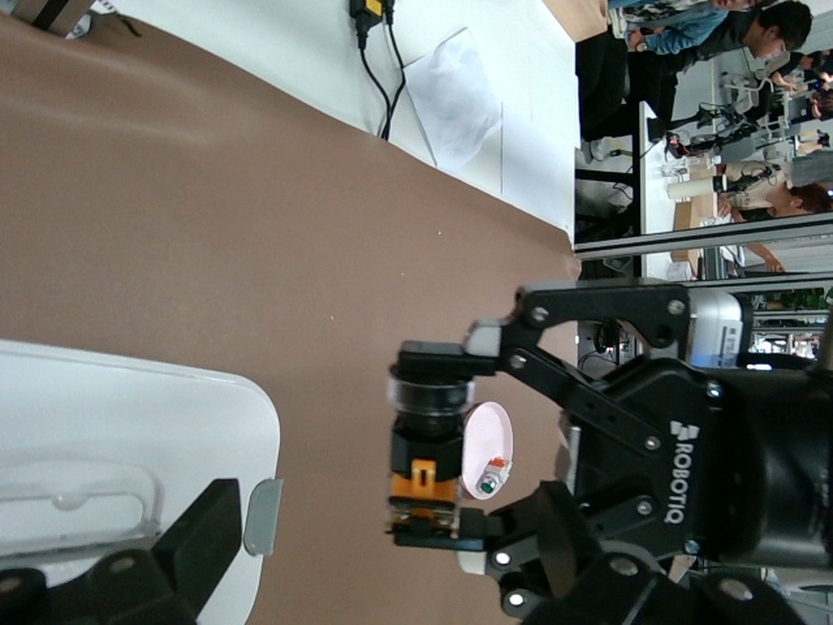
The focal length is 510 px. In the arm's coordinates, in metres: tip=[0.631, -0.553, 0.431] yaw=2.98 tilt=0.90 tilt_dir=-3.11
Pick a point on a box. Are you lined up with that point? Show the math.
Box: pixel (130, 429)
Going straight down, the gripper lands at: (93, 433)
Gap right in the image ~ 0.024 m
Gap up in the image ~ 0.000 m
Image right, in the arm's axes = (cos(yaw), sin(yaw)) = (cos(2.98), sin(2.98)) = (-0.987, 0.161)
Image up, in the arm's axes = (-sin(yaw), cos(yaw)) = (-0.161, -0.987)
Move = gap right * image right + gap up * image up = 0.024 * (-0.987, 0.161) + 0.000 * (-0.161, -0.987) = (-0.024, 0.004) m
Target = tip + move = (0.631, -0.553) + (-0.024, 0.004) = (0.607, -0.549) m
Length of the move = sqrt((-0.024)**2 + 0.004**2) = 0.024 m
Lined up (within 0.02 m)? 0.024 >= 0.02, so no
